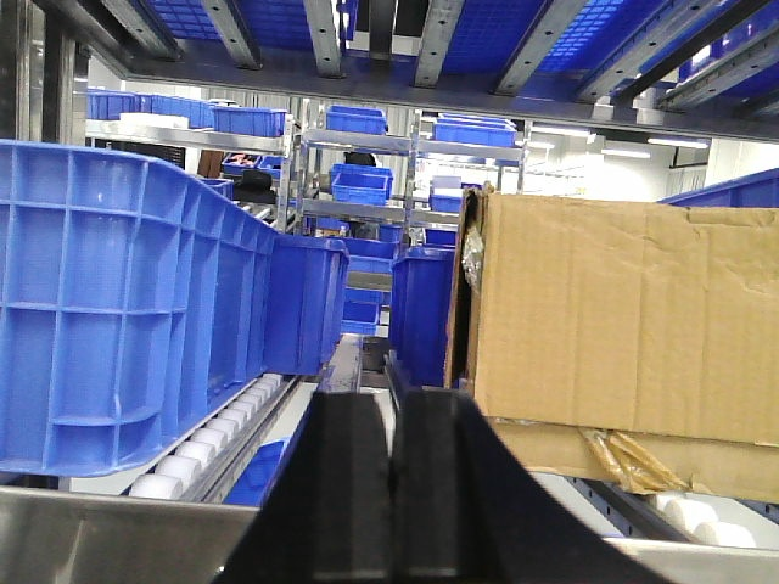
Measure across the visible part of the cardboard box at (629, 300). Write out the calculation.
True span ≈ 18.9 cm
Edges: (620, 483), (635, 202)
Span in the image = √((635 - 620)² + (483 - 202)²) = 281 px
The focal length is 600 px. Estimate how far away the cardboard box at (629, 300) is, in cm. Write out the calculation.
Depth = focal length · true span / span in the image = 600 · 18.9 / 281 = 40.4 cm
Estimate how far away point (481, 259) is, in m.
0.425
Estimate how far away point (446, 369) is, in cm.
45.2
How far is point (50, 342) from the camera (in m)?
0.292
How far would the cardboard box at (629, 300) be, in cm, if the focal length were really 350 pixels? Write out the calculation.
Depth = focal length · true span / span in the image = 350 · 18.9 / 281 = 23.5 cm
